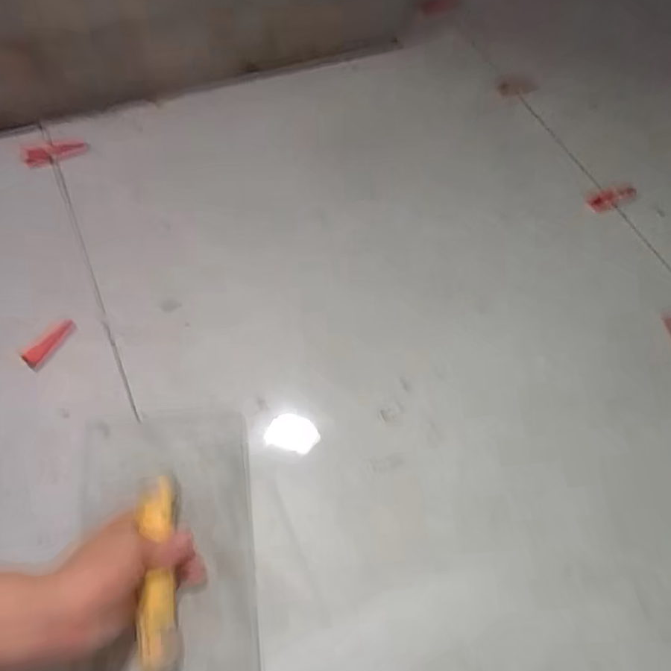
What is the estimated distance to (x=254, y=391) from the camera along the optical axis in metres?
0.553

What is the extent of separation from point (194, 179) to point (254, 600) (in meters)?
0.570

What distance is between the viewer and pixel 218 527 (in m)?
0.447

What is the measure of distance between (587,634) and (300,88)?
87.6 centimetres

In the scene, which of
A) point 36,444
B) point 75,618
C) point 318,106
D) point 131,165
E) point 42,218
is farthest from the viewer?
point 318,106

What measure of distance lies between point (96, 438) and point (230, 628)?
0.763 feet

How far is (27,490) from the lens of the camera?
0.455m

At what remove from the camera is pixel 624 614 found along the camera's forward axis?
464 mm

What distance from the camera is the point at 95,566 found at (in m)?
0.331

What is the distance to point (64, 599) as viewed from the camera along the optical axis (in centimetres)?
30.6

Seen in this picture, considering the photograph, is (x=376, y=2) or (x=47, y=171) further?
(x=376, y=2)

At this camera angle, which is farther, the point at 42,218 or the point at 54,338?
the point at 42,218

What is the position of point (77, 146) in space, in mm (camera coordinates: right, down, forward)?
(-374, -269, 686)

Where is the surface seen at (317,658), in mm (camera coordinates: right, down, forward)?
(-20, 333, 459)

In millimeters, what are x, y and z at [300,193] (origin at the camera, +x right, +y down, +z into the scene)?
(-52, -198, 687)

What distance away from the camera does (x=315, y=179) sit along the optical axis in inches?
27.09

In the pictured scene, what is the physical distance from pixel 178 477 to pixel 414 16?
0.857 metres

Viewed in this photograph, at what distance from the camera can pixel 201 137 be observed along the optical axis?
2.429 feet

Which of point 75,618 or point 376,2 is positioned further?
point 376,2

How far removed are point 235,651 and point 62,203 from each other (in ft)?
1.980

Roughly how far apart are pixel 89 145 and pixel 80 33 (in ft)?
0.436

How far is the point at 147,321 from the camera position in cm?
57.8

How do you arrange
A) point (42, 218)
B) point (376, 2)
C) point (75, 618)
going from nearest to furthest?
point (75, 618) → point (42, 218) → point (376, 2)
